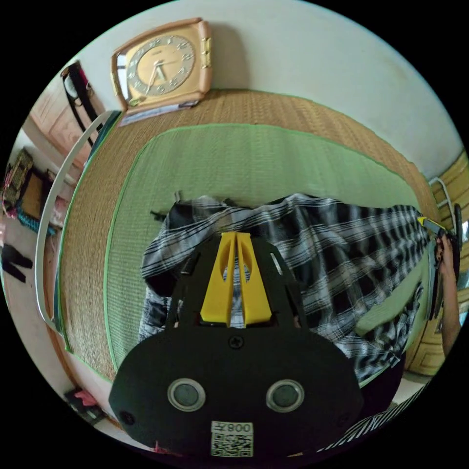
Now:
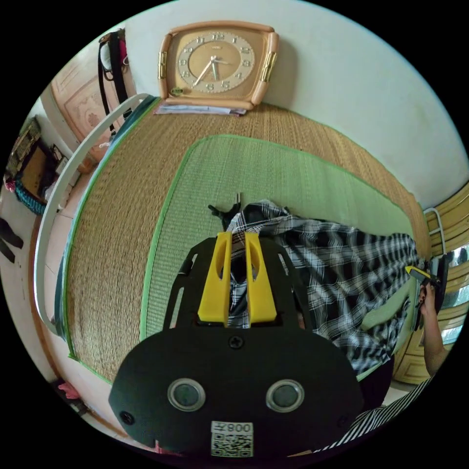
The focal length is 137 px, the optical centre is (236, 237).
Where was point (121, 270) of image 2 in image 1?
[91, 268]
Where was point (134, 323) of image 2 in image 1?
[100, 314]
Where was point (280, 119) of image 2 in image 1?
[235, 100]
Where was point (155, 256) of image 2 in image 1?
[109, 254]
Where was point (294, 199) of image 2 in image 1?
[238, 175]
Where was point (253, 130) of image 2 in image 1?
[202, 117]
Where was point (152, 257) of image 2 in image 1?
[107, 254]
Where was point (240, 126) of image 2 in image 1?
[189, 117]
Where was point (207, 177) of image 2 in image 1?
[150, 174]
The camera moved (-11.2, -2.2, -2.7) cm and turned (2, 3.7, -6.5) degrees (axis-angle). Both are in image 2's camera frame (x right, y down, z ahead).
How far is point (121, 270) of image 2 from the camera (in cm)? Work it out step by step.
Same point in image 1: (91, 268)
Lens distortion: too large to triangulate
Depth by eye ~ 17.9 cm
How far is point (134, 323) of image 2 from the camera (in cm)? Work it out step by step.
Same point in image 1: (100, 314)
Lens distortion: too large to triangulate
Depth by eye ~ 15.8 cm
